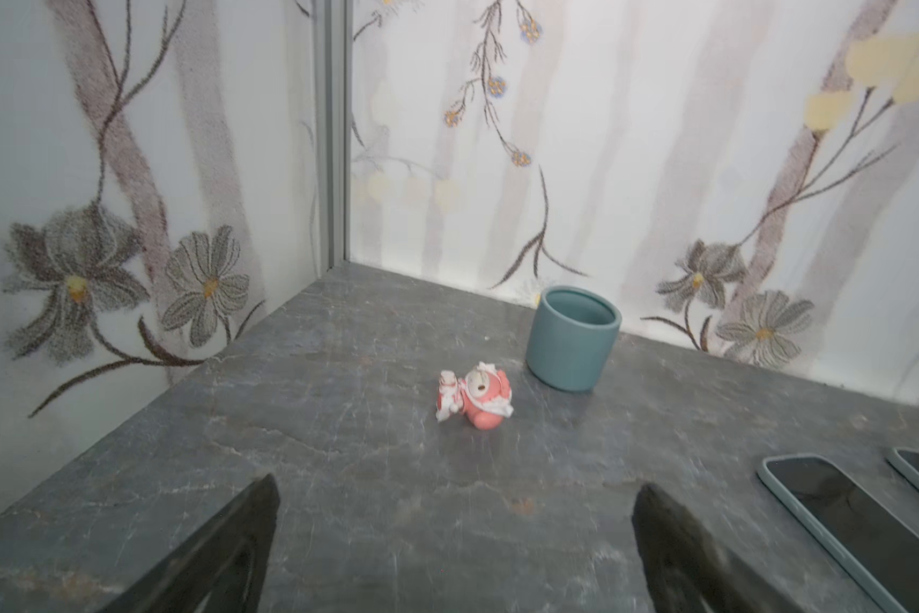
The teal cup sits 24.9 centimeters from the gripper's fingertips.
